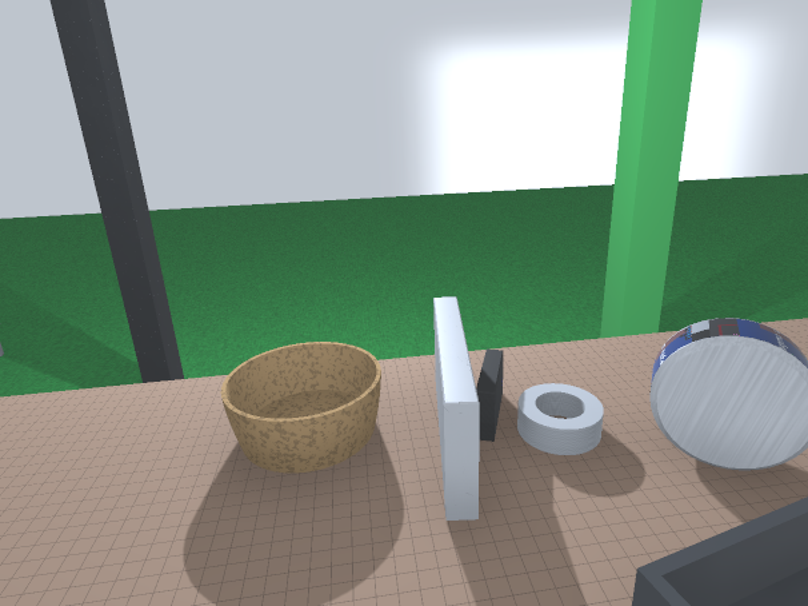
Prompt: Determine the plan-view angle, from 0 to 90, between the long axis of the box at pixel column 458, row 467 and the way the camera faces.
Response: roughly 2°

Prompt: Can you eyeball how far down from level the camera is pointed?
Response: roughly 22°

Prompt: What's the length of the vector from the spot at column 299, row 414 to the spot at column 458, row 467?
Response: roughly 14.6 cm

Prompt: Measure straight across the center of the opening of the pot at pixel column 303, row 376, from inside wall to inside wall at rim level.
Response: roughly 9.6 cm

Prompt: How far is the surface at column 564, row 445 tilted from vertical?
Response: roughly 0°

